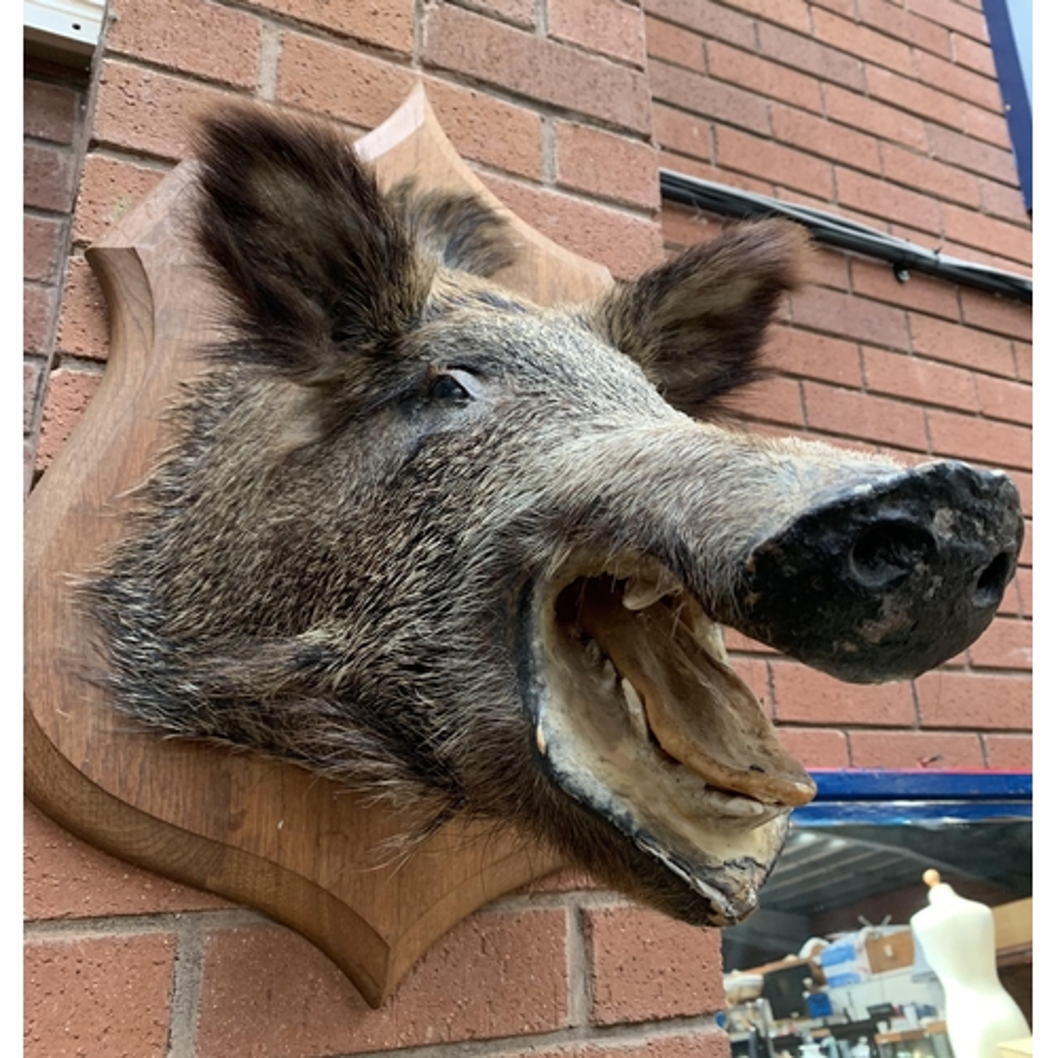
How far does the taxidermy wild boar head lie from the point of view of this shot?
(A) 1586 millimeters
(B) 737 millimeters
(C) 343 millimeters
(D) 159 millimeters
Answer: B
Looking at this photo, is the point at (x=293, y=301) or the point at (x=553, y=646) farther from where the picture was taken?
(A) the point at (x=293, y=301)
(B) the point at (x=553, y=646)
Answer: A
How far apart, point to point, are the point at (x=553, y=646) and the taxidermy wild boar head at (x=513, y=530)?
(A) 68 millimeters
(B) 43 millimeters
Answer: A
Please tell me the depth of the point at (x=714, y=697) as seen from the camera.
(A) 711 millimeters
(B) 1472 millimeters
Answer: A
Where along the depth axis is the wooden mounting board, counting from the camera?
(A) 2276 millimeters
(B) 1356 millimeters
(C) 808 millimeters
Answer: C
How far into the scene is the point at (x=462, y=896), counting from the camera?
(A) 1421 millimeters
(B) 2320 millimeters
(C) 870 millimeters
(D) 3787 millimeters
Answer: C
